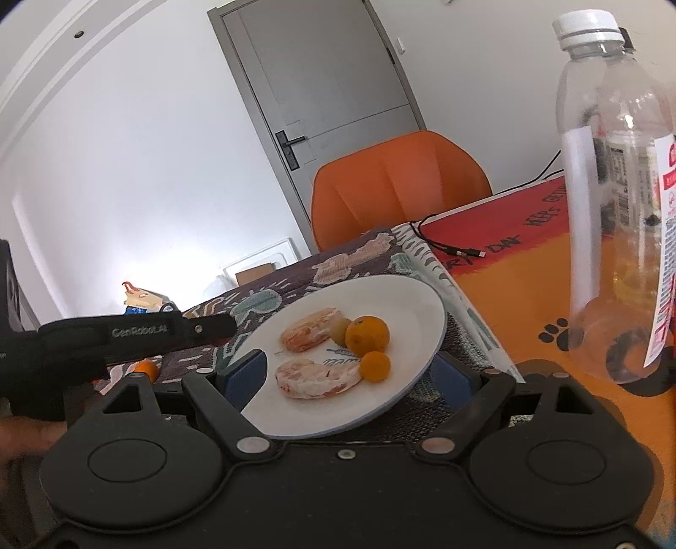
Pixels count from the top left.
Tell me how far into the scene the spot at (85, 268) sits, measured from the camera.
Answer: 1.75 metres
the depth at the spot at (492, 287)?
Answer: 0.31 metres
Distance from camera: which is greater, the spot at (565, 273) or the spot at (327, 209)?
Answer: the spot at (327, 209)
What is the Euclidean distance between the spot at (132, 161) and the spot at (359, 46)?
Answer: 1.53 metres
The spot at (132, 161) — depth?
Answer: 1.53 metres
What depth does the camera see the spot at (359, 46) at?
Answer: 1.42 metres
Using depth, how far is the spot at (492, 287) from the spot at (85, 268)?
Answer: 2.56 metres
